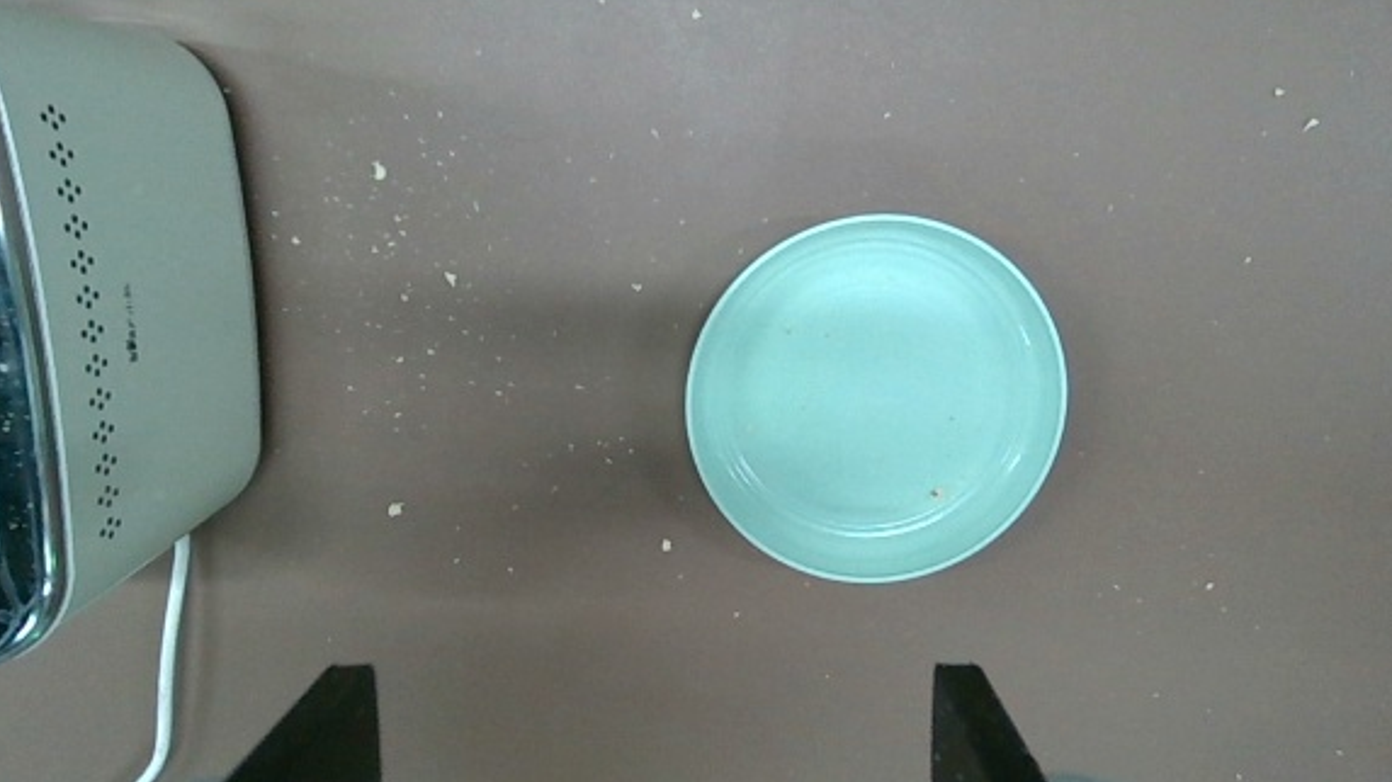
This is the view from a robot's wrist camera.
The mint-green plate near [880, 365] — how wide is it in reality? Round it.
20 cm

